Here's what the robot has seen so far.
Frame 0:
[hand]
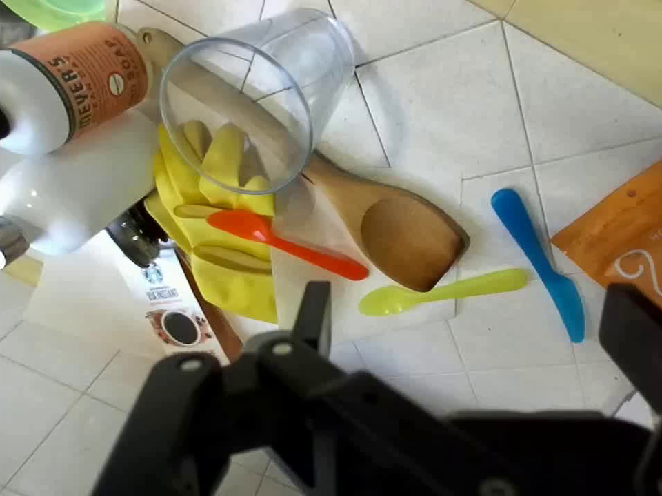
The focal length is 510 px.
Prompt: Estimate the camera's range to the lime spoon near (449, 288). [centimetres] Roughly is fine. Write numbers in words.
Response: forty-six centimetres

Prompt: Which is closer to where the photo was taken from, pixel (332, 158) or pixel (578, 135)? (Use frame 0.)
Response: pixel (578, 135)

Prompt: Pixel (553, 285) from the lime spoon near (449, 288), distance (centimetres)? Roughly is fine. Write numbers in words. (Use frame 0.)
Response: nine centimetres

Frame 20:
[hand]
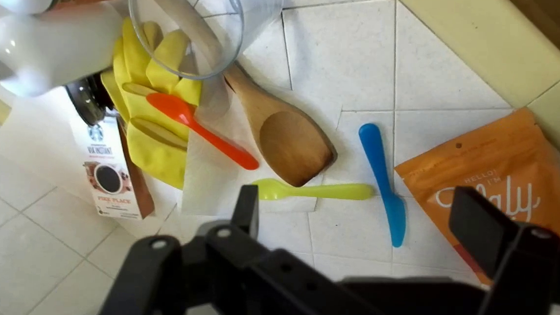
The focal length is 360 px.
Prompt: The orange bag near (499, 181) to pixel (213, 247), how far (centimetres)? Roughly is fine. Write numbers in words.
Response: thirty-five centimetres

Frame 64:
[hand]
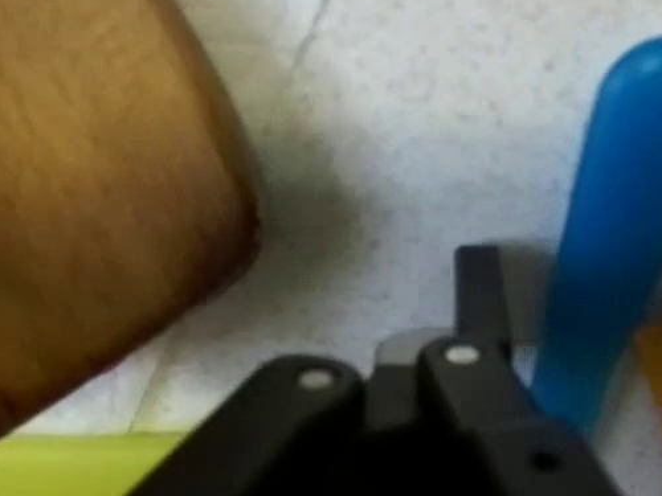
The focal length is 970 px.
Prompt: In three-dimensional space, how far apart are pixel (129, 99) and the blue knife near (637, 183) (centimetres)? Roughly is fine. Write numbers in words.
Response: eight centimetres

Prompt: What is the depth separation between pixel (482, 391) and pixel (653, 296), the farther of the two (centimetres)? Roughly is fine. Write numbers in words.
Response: five centimetres

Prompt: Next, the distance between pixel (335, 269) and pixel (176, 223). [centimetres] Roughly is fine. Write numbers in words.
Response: three centimetres

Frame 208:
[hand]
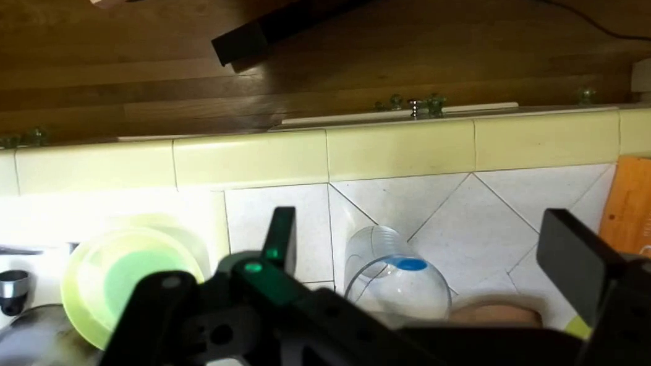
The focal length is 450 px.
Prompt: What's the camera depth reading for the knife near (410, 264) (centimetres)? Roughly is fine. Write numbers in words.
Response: thirty-five centimetres

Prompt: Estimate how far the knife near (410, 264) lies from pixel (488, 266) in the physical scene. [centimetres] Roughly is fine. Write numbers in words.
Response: nineteen centimetres

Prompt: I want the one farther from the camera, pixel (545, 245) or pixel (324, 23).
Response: pixel (324, 23)

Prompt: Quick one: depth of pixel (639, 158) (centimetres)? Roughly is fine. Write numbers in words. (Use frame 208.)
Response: forty-seven centimetres

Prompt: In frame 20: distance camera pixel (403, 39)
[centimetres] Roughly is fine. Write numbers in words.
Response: thirty-three centimetres

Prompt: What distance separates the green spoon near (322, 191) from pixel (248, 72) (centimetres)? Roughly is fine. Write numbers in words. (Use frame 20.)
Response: seventeen centimetres

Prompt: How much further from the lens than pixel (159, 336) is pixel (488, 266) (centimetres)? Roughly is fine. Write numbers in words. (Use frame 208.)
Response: forty-one centimetres

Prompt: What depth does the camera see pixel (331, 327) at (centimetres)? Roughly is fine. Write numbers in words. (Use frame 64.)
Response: eighteen centimetres

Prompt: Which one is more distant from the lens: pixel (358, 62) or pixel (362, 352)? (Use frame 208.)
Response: pixel (358, 62)

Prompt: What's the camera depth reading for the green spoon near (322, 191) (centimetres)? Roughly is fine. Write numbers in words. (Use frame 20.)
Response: forty-four centimetres

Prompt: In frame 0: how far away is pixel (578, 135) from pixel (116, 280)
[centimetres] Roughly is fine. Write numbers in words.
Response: fifty centimetres

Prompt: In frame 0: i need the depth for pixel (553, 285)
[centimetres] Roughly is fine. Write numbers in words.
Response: forty-two centimetres

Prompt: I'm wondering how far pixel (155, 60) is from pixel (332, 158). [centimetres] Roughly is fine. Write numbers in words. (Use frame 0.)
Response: sixteen centimetres

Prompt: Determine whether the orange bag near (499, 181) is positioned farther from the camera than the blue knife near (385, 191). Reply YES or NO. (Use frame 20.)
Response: NO

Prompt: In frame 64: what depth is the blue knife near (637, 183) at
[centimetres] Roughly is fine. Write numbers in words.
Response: fifteen centimetres

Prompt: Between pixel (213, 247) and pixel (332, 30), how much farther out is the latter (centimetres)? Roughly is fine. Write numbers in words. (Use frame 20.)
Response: twenty-four centimetres

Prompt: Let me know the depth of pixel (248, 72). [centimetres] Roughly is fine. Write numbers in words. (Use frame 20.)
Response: forty centimetres

